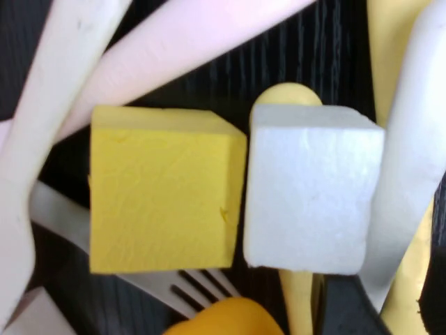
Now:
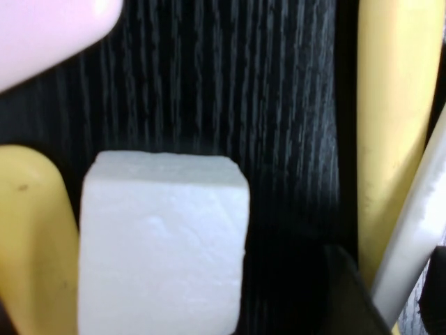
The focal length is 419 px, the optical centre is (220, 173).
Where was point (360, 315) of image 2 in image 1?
on the gripper
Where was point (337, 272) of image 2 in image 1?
on the gripper
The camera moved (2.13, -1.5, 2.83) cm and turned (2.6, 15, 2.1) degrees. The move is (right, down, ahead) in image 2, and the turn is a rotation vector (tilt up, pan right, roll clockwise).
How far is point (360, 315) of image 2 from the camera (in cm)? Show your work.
Match in image 1: it moves with the camera, so can't triangulate
Depth by eye ~ 7.8 cm
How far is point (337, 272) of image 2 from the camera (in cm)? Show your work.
Match in image 1: it moves with the camera, so can't triangulate
Depth by eye ~ 9.5 cm
